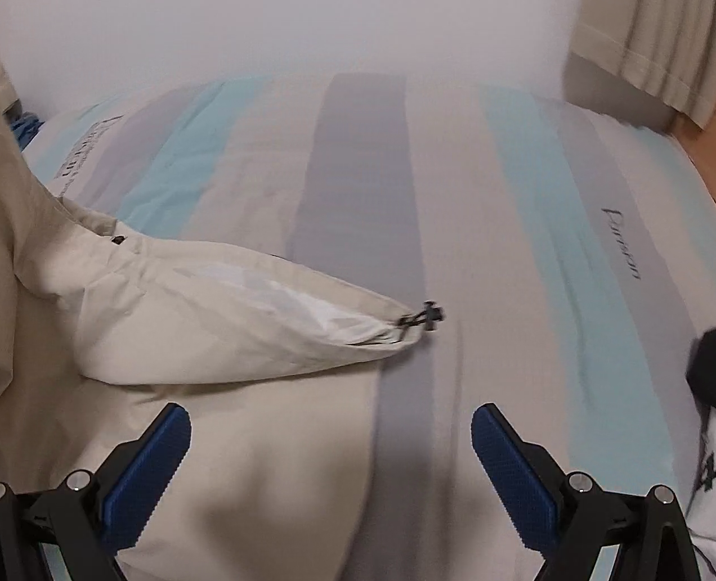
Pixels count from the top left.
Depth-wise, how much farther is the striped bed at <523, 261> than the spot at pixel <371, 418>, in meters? roughly 0.121 m
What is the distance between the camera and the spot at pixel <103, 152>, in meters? roughly 0.522 m
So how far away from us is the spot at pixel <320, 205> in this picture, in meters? roughly 0.429 m
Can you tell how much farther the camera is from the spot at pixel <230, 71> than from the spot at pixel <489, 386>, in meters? roughly 0.391 m
